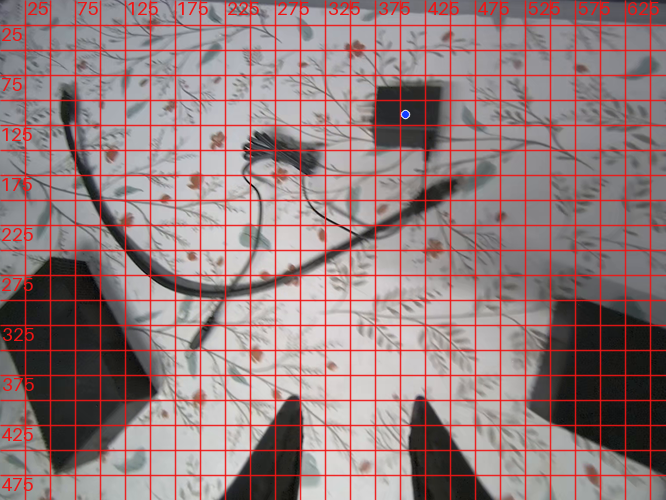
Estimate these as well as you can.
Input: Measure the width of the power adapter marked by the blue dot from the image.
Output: The breadth of the power adapter marked by the blue dot is about 5.1 cm.
